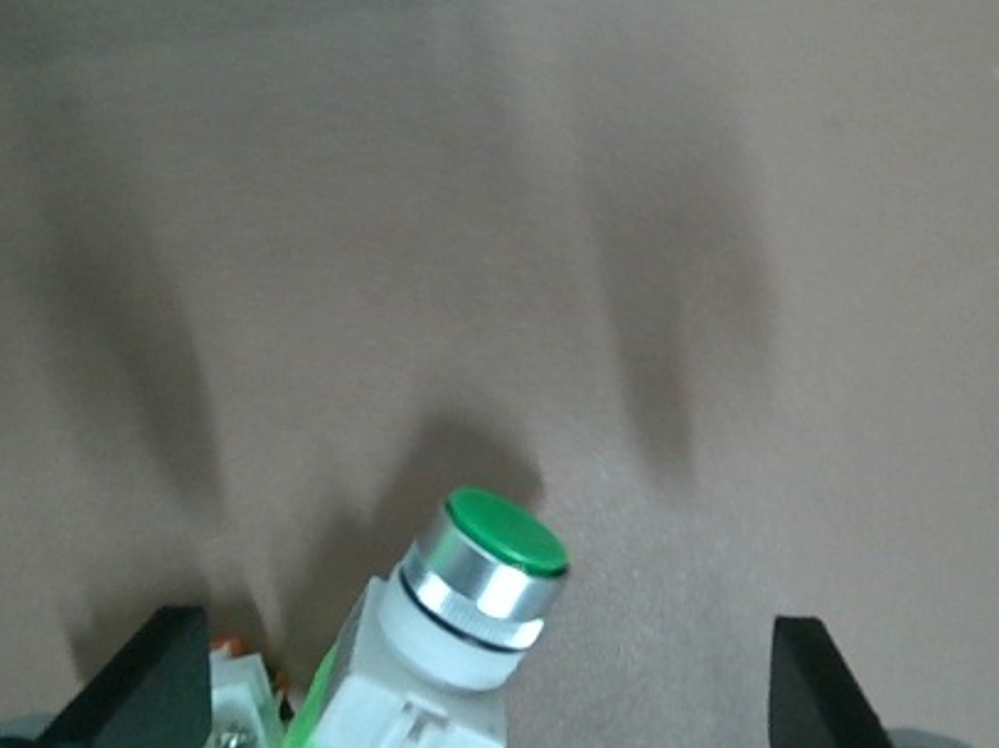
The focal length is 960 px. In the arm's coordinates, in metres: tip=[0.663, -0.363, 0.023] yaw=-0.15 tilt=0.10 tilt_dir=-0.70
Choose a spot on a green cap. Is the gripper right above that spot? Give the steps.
Green cap: at (510, 532)
Spot straight below the gripper: (493, 672)
Error right in the picture ≈ 0.004 m
Error up in the picture ≈ 0.023 m
Picture right, in the arm's axes = (cos(yaw), sin(yaw)) = (cos(-0.15), sin(-0.15)) = (0.989, -0.149)
Picture up, in the arm's axes = (-sin(yaw), cos(yaw)) = (0.149, 0.989)
Move = error right · picture right + error up · picture up = 0.004 · (0.989, -0.149) + 0.023 · (0.149, 0.989) = (0.007, 0.022) m
Goal = tip + move = (0.663, -0.363) + (0.007, 0.022) = (0.670, -0.341) m
Distance to move = √(0.007² + 0.022²) = 0.023 m
Lined up (within 0.02 m)? 0.023 ≥ 0.02, so no
